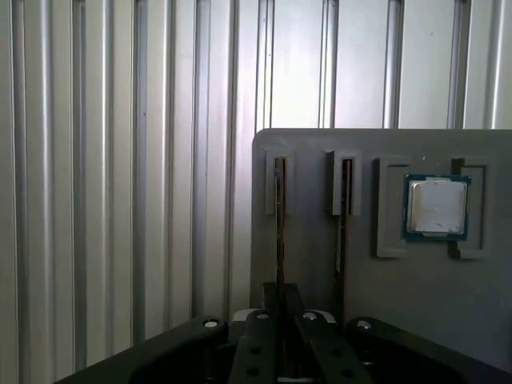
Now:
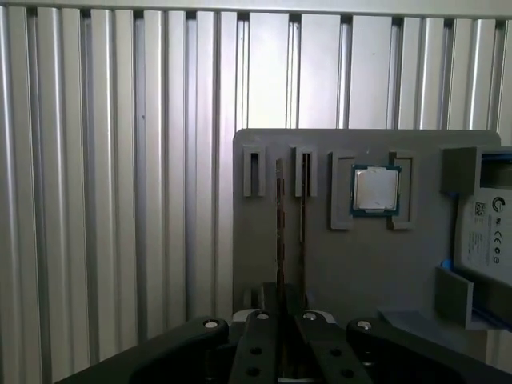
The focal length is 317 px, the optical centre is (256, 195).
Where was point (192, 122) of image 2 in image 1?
[202, 120]
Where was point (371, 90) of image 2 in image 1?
[428, 81]
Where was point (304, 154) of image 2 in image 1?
[345, 161]
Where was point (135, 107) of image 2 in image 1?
[135, 102]
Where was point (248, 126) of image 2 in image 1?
[271, 123]
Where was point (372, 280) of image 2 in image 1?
[430, 324]
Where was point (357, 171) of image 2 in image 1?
[412, 183]
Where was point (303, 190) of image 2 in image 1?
[343, 207]
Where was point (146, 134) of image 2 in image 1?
[146, 135]
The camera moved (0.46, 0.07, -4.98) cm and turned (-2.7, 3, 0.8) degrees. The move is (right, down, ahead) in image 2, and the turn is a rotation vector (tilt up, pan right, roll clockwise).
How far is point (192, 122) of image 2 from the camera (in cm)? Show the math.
In image 1: (202, 120)
Lens distortion: small
Without the rotation = (202, 120) rotated by (2.7, -3, -0.8) degrees = (183, 104)
Disparity in y = 104 - 122 = -18 px
Pixels from centre = 104 - 195 = -91 px
Depth = (focal length * move down - pixels from centre * move ahead) / disparity = (317 * 0.07 - (-91) * (-4.98)) / (-18) = (22.19 - 453.18) / (-18) = -430.99 / (-18) = 23.9 cm
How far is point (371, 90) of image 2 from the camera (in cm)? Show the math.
In image 1: (428, 81)
Lens distortion: small
Without the rotation = (428, 81) rotated by (2.7, -3, -0.8) degrees = (408, 65)
Disparity in x = 408 - 371 = 37 px
Pixels from centre = 408 - 256 = 152 px
Depth = (focal length * move right - pixels from centre * move ahead) / disparity = (317 * 0.46 - 152 * (-4.98)) / 37 = (145.82 - (-756.96)) / 37 = 902.78 / 37 = 24.4 cm
